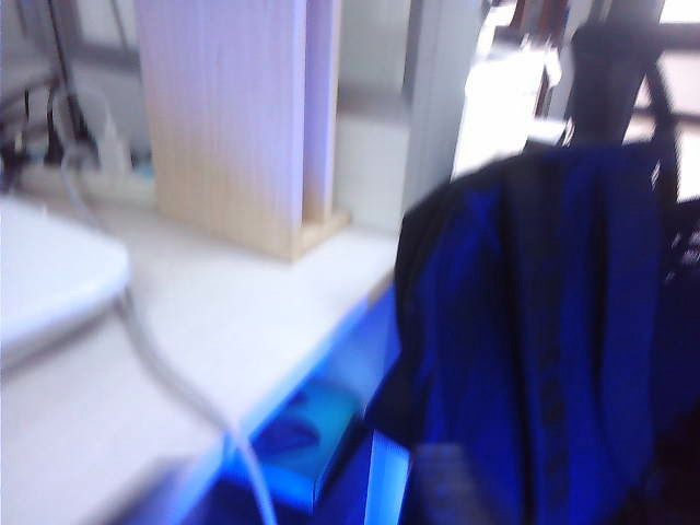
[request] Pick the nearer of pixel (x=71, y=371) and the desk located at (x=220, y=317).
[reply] Pixel (x=71, y=371), by the look of it.
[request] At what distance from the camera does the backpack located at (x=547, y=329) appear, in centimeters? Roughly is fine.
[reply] 40 centimeters, roughly.
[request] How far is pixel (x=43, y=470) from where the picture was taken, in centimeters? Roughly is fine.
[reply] It's about 30 centimeters away.
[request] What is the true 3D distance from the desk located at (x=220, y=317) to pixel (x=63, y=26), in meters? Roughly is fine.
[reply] Somewhere around 0.57 meters.
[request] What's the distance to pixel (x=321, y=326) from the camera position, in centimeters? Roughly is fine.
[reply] Around 44 centimeters.
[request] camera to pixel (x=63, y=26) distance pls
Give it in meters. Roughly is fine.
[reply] The depth is 0.72 meters.
